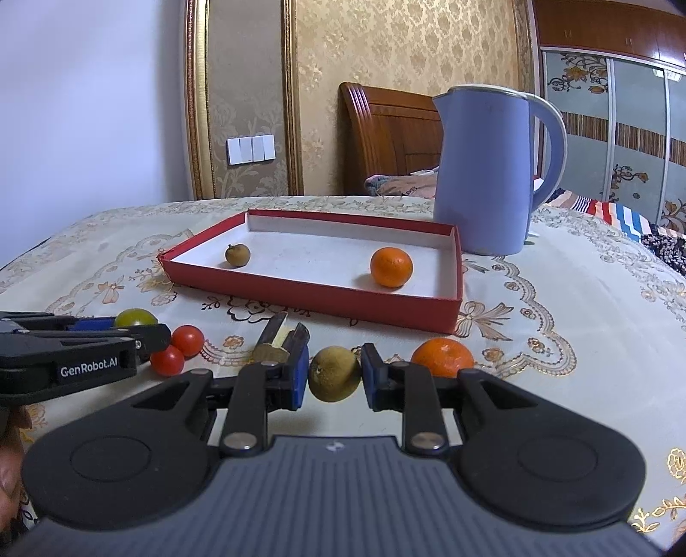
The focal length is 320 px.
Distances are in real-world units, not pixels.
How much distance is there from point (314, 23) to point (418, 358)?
136.0 cm

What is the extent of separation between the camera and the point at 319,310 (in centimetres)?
29.1

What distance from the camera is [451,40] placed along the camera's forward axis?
1498 millimetres

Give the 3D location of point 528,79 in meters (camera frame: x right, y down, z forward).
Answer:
(1.764, -1.745, 2.121)

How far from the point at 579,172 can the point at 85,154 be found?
3.986 metres

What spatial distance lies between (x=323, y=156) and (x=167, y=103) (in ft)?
2.176

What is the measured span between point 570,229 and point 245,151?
99.1 cm

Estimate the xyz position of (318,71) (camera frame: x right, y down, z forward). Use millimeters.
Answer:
(-62, -814, 1121)

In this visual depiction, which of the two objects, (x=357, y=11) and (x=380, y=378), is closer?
(x=380, y=378)

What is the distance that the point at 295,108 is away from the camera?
1068mm

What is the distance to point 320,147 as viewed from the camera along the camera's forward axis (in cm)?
124.8

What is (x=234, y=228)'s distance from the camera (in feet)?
1.551

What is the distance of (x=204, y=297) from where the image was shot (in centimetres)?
32.7

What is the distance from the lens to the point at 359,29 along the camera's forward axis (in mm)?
1150

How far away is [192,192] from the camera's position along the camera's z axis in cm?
96.7

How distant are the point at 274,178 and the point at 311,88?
1.352ft

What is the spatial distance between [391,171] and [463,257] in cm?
102.7

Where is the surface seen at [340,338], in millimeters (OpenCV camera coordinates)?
(5, 56, 263)

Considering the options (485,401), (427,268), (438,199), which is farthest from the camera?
(438,199)

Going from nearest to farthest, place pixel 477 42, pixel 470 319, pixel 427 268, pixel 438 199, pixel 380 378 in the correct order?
pixel 380 378
pixel 470 319
pixel 427 268
pixel 438 199
pixel 477 42

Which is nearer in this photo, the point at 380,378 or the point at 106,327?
the point at 380,378

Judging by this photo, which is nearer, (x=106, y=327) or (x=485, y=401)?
(x=485, y=401)

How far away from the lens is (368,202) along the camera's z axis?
2.152ft
